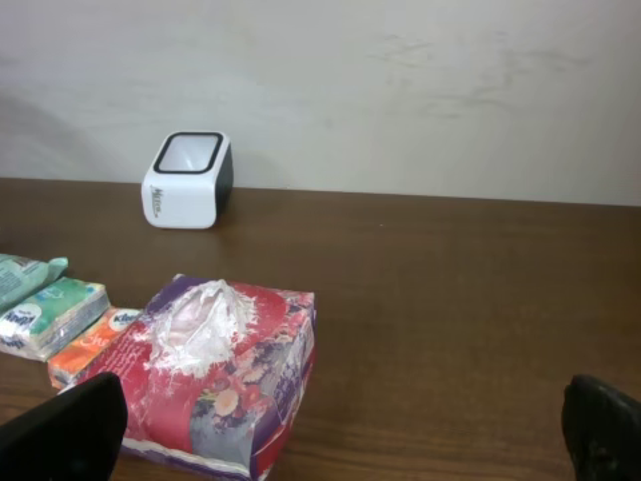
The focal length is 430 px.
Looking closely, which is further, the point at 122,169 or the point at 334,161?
the point at 122,169

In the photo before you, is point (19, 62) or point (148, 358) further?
point (19, 62)

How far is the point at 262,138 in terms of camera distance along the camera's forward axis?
62.0 centimetres

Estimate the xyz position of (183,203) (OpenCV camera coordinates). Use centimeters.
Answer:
(-16.1, -4.4, 52.0)

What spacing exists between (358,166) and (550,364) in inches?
14.78

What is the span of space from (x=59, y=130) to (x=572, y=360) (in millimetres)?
722

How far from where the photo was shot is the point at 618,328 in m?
0.365

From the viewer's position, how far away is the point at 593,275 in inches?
17.15

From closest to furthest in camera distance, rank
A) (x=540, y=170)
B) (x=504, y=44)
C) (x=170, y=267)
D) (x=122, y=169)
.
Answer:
(x=170, y=267) < (x=504, y=44) < (x=540, y=170) < (x=122, y=169)

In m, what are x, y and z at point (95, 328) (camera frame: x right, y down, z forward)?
(-0.176, 0.069, 0.345)

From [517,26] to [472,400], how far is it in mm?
443

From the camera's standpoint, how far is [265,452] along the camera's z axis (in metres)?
0.242

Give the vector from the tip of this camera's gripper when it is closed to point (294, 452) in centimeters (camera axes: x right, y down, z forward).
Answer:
(-2.0, 9.7, 17.5)

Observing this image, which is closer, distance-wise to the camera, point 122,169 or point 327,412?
point 327,412

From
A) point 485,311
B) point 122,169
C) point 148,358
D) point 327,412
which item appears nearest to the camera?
point 148,358

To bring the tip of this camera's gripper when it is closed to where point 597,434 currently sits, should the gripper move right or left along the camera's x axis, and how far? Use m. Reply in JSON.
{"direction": "right", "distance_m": 0.049}

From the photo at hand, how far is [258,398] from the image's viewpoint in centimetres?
24.0

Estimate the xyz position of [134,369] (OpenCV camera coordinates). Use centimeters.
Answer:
(-10.8, 7.5, 25.6)

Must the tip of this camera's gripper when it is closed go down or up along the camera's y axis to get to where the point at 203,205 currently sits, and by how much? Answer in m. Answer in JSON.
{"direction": "up", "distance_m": 0.076}

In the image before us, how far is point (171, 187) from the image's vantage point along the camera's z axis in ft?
1.686

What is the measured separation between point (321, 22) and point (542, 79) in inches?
11.32

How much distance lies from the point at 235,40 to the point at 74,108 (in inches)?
10.58

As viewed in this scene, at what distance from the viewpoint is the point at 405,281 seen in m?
0.431

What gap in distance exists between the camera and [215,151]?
55.4 cm

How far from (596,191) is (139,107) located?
65.6 centimetres

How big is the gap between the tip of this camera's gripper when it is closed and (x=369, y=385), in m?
0.234

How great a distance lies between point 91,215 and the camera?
0.579 meters
